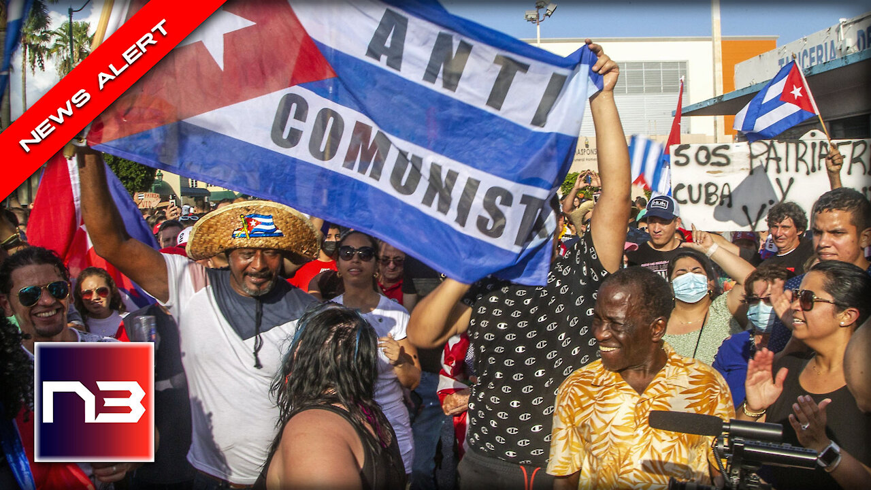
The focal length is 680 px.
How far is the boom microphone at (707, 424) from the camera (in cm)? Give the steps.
Edges: (648, 418), (783, 435)
Actual span across the line of sight ≈ 36.5 cm
Span in pixels = √((783 − 648)² + (435 − 418)²) = 136 px
Distance from the camera = focal length × actual span / span in pixels = 680 × 36.5 / 136 = 182.5 cm
